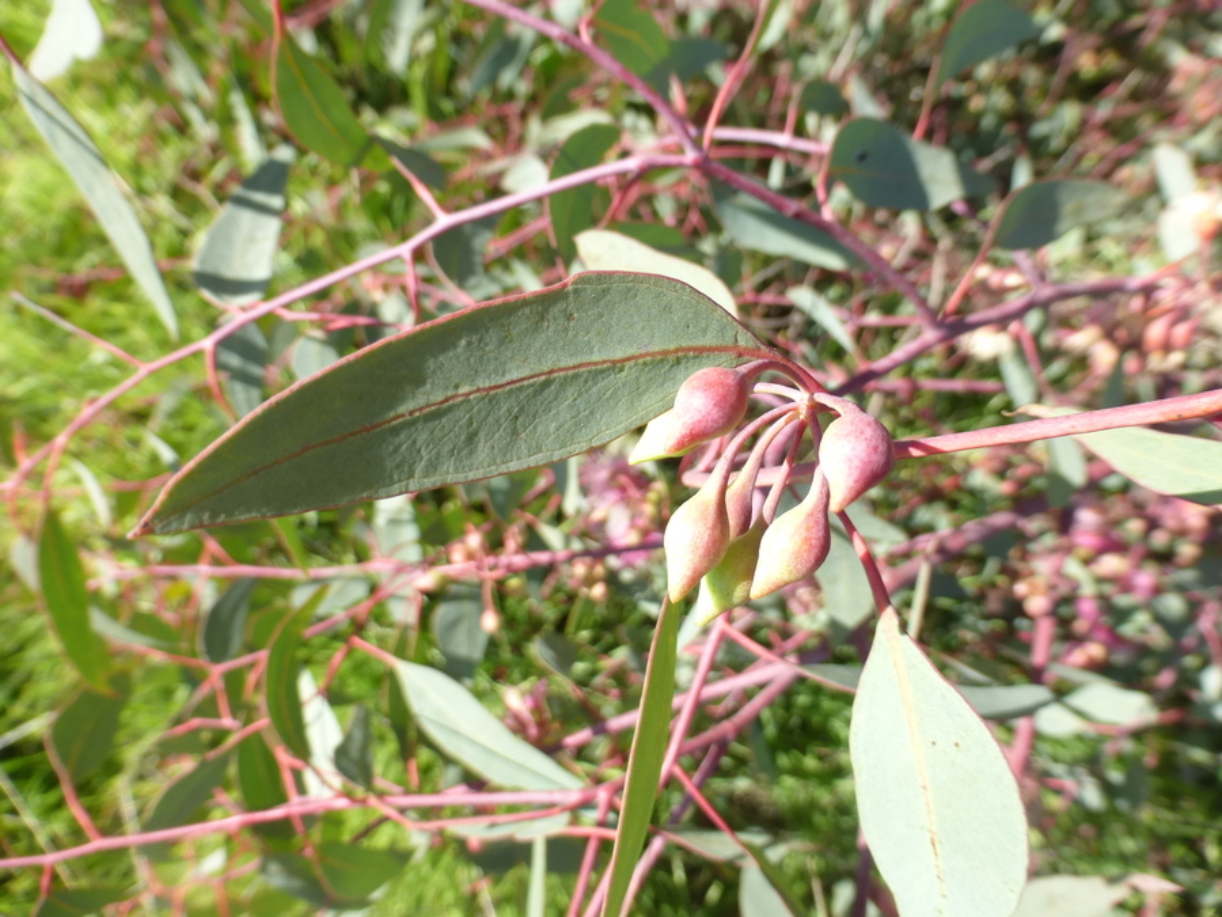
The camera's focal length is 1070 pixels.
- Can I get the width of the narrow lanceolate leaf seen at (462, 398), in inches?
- 0.8 inches
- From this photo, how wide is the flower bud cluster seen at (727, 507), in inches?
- 1.0 inches
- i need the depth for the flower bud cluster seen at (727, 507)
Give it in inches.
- 5.4 inches
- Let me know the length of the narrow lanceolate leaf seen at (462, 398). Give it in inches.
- 3.1 inches
